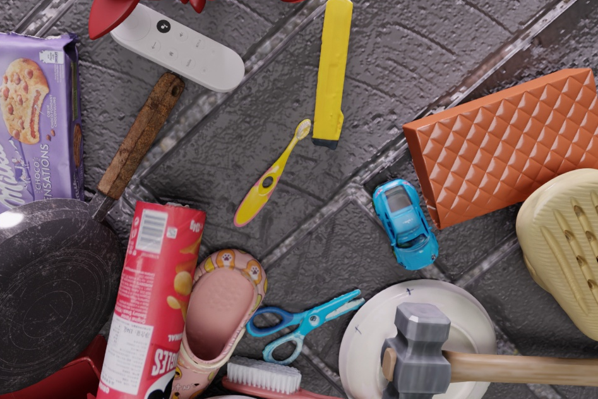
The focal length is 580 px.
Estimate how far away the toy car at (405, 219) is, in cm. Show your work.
Edge pixels: (387, 182), (424, 267)
Actual size ≈ 9.7 cm
Apparent size = √((424 − 387)² + (267 − 182)²) = 93 px
Depth = focal length × actual size / apparent size = 580 × 9.7 / 93 = 60.5 cm
